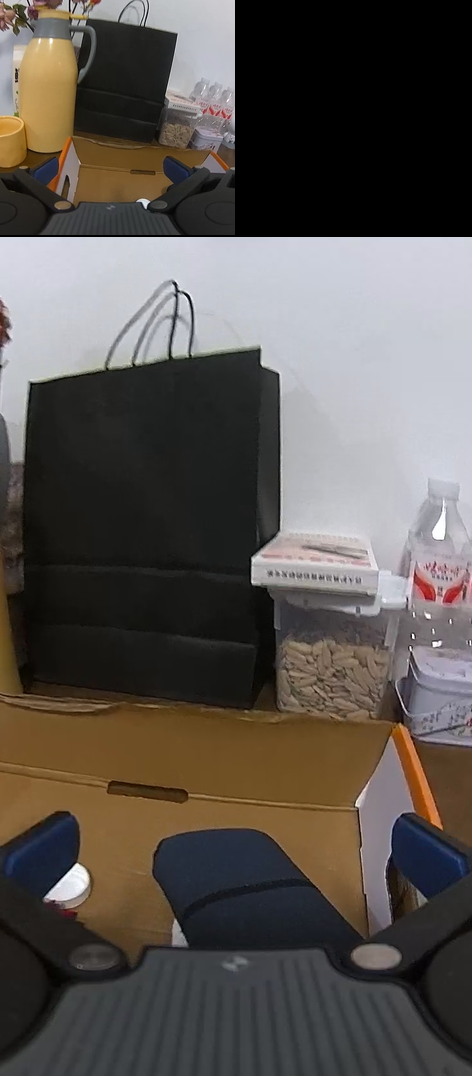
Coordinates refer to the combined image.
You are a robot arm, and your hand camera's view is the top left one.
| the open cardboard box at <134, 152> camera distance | 32.3 centimeters |
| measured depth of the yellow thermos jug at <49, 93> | 30.1 centimeters |
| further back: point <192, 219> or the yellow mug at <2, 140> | The yellow mug at <2, 140> |
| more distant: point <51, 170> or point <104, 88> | Point <104, 88> |
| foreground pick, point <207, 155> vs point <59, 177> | Point <59, 177> |
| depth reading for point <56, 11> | 26.1 centimeters |
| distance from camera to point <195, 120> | 43.7 centimeters |
